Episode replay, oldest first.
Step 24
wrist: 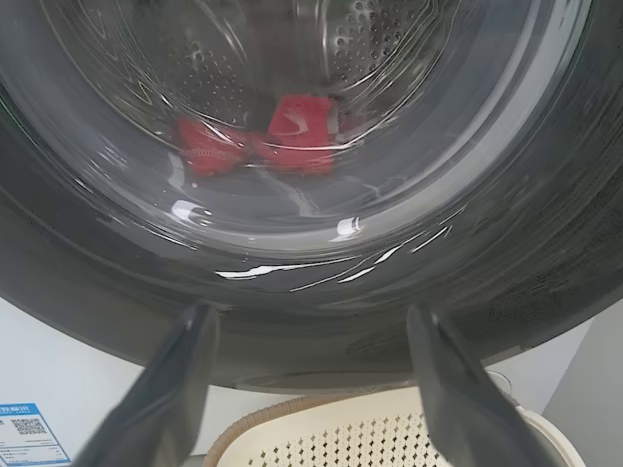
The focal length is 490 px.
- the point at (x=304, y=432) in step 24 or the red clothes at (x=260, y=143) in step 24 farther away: the point at (x=304, y=432) in step 24
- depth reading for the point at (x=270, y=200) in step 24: 36.3 centimeters
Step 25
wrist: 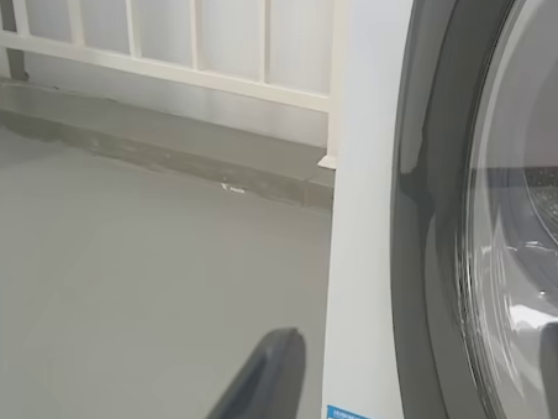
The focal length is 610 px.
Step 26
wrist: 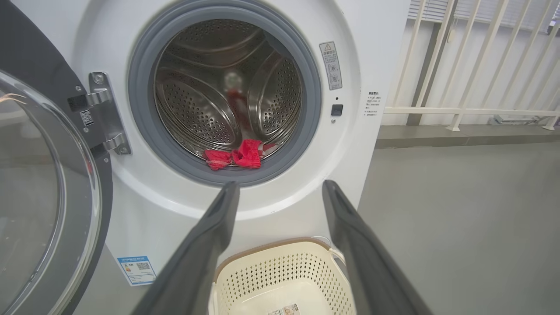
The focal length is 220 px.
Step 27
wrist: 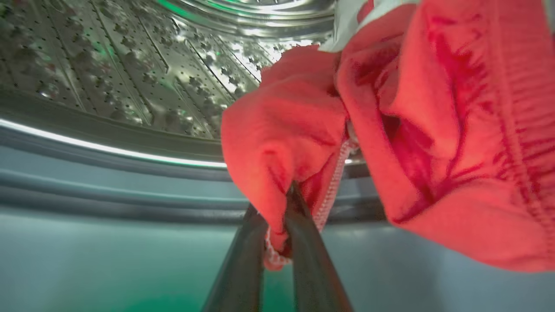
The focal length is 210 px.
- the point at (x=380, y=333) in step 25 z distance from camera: 56.1 centimeters
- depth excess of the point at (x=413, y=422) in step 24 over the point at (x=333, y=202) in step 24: 11.5 centimeters
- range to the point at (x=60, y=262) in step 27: 8.9 centimeters
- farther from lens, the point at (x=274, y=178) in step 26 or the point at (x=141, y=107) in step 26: the point at (x=274, y=178) in step 26
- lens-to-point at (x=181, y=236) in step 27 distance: 11.5 centimeters
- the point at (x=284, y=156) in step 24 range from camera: 37.2 centimeters
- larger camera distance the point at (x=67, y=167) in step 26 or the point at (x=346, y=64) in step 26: the point at (x=346, y=64) in step 26
